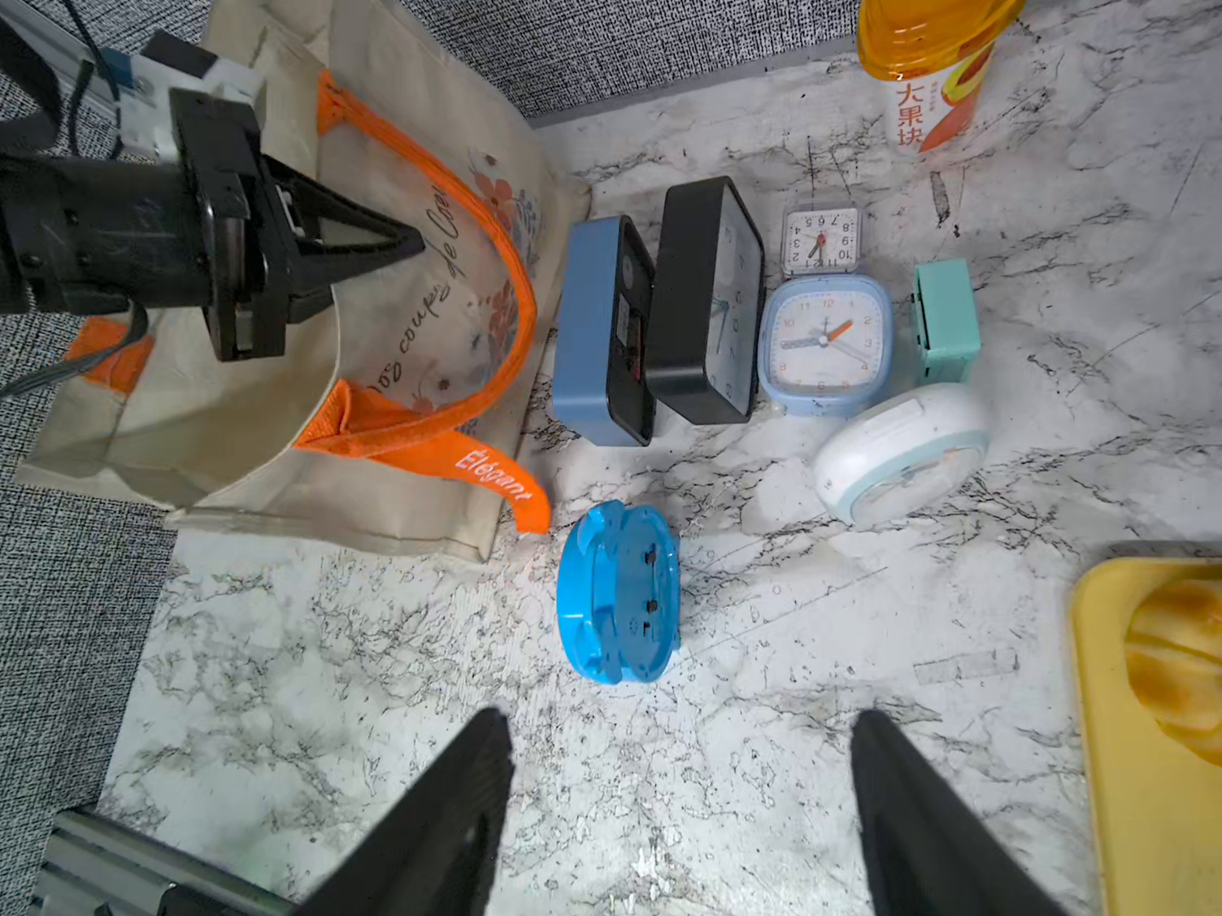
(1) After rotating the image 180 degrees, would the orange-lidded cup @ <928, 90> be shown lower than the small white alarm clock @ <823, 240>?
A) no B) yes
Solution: B)
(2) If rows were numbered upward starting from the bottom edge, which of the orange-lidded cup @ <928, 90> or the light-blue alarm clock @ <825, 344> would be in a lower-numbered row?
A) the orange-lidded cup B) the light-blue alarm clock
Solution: B)
